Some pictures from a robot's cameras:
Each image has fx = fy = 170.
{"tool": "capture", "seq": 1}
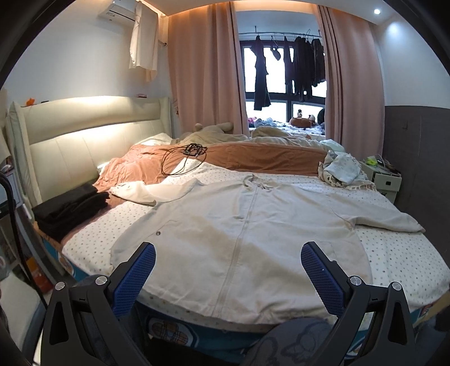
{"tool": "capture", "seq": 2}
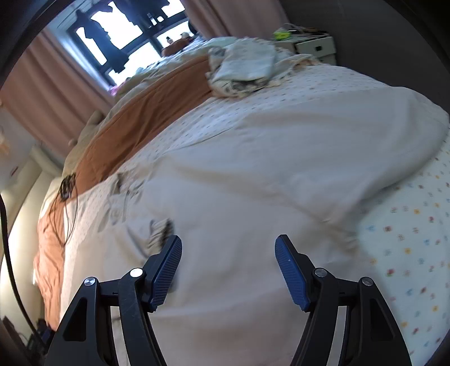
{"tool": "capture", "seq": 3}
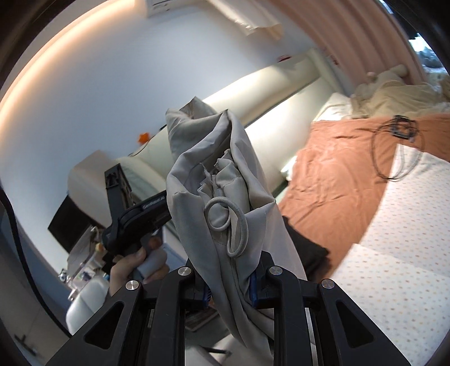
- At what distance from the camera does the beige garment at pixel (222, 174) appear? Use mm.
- About 120 millimetres.
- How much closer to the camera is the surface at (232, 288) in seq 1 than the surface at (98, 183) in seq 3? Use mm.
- 317 millimetres.
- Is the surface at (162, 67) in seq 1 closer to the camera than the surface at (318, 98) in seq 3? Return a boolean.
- False
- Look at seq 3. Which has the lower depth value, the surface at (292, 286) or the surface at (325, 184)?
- The surface at (292, 286).
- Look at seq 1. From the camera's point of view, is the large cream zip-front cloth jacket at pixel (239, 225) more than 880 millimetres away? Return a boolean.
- False
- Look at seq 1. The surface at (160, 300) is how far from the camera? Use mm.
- About 277 millimetres.
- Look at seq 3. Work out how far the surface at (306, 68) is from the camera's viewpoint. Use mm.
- About 1051 millimetres.
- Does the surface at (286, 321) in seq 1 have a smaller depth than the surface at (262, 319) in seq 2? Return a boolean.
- False
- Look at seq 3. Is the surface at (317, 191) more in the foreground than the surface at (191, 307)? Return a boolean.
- False
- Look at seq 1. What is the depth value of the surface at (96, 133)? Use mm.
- About 957 millimetres.
